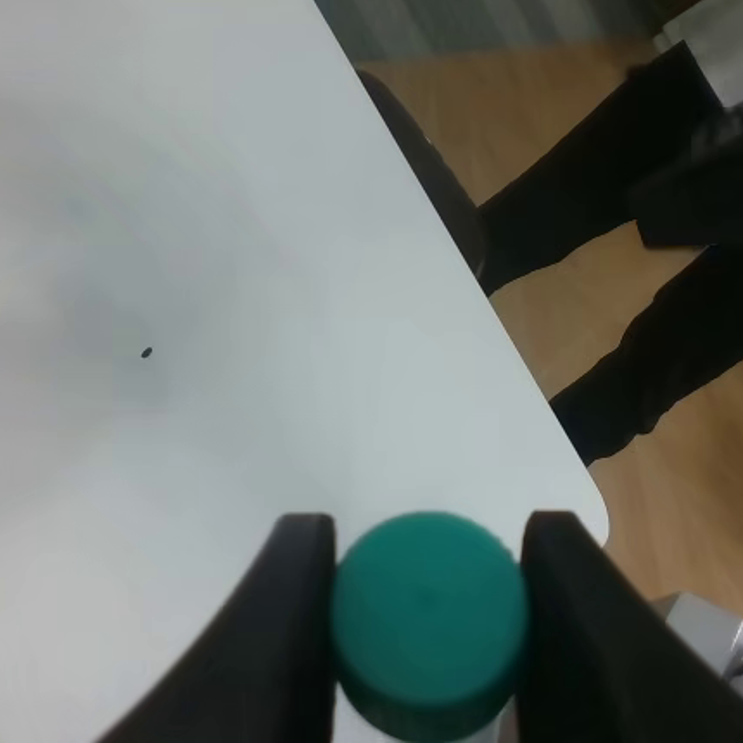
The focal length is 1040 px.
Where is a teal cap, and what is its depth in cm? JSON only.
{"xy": [429, 596], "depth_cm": 10.5}
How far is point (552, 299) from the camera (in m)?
2.463
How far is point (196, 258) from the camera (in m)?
0.506
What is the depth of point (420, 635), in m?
0.103
